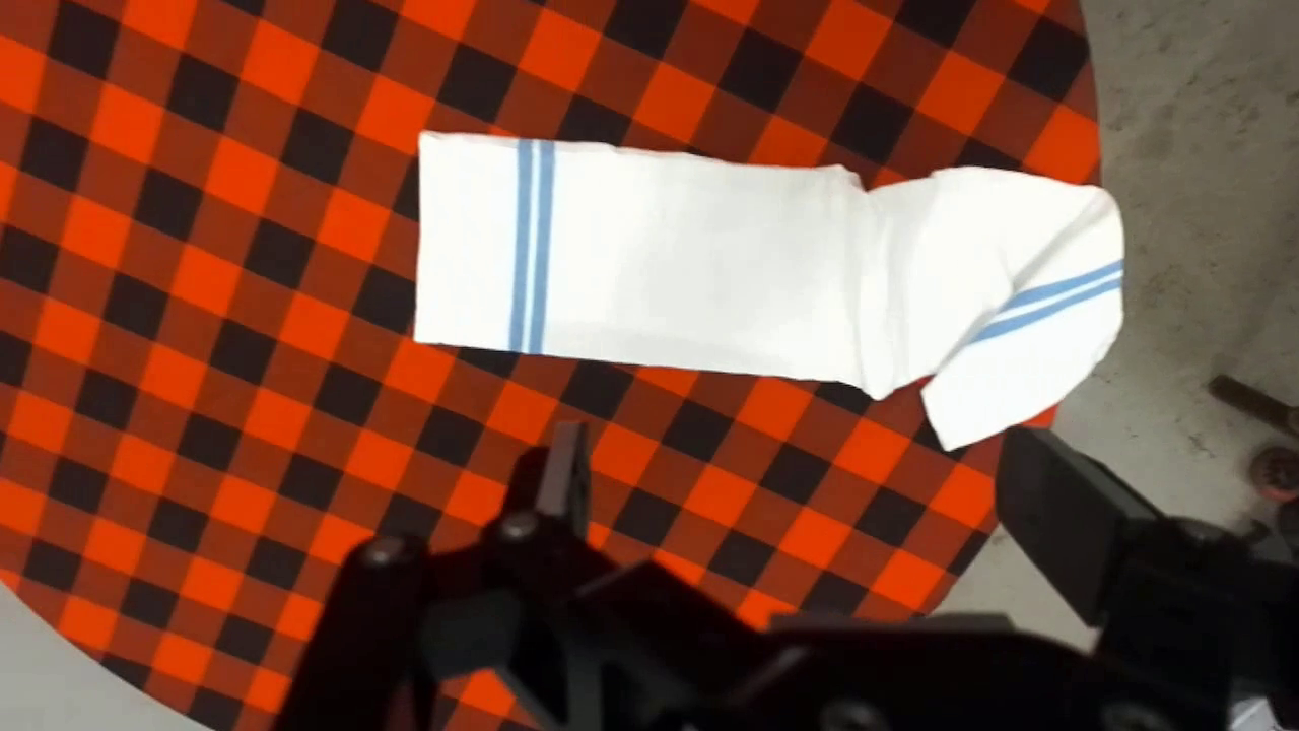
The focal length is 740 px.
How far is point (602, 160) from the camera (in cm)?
49.0
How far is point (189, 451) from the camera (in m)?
0.572
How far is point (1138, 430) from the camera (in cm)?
132.2
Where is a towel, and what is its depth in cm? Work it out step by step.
Pixel: (620, 255)
Edges: (417, 272), (1122, 318)
Size in the image = √((1122 - 417)² + (318 - 272)²) = 706 px
Real size ≈ 47.0 cm
Distance from the camera = focal length · real size / size in the image = 740 · 47.0 / 706 = 49.3 cm
